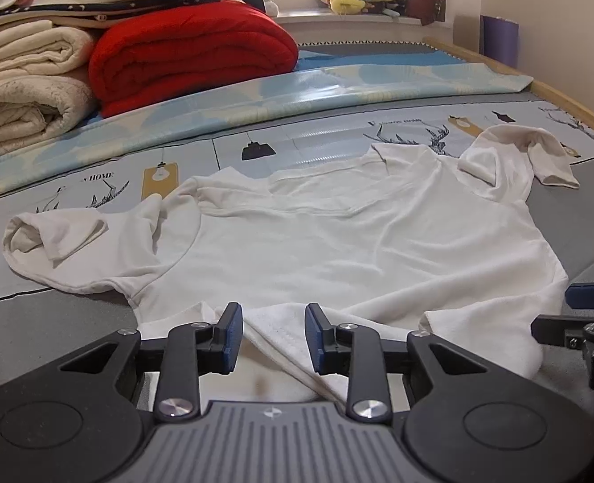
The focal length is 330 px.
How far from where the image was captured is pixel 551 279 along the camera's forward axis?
30.0 cm

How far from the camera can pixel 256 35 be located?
28.90 inches

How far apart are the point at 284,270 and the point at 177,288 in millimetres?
110

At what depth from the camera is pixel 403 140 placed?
0.561 m

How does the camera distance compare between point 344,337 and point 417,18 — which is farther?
point 417,18

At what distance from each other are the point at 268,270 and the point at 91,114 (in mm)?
822

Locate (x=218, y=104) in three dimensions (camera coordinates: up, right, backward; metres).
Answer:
(0.325, -0.184, -0.720)

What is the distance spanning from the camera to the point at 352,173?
47.5 cm

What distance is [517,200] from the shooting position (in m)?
0.395

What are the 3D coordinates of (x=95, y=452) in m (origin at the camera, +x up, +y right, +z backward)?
(-0.038, -0.035, -0.041)

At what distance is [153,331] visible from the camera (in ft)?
0.839

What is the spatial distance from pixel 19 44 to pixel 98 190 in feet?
2.029

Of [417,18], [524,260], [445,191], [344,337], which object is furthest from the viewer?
[417,18]

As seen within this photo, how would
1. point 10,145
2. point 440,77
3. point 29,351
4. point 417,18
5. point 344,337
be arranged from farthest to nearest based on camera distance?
point 417,18
point 440,77
point 10,145
point 29,351
point 344,337

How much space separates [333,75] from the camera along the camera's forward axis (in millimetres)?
842

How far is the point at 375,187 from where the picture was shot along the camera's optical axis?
0.441 m

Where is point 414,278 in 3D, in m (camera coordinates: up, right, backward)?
(-0.038, 0.119, -0.319)

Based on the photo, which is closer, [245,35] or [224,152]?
[224,152]

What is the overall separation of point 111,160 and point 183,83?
0.344 m

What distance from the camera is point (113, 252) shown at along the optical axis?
14.56 inches

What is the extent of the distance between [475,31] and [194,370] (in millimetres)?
1902

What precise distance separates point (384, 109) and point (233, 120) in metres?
0.332

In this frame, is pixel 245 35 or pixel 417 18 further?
pixel 417 18
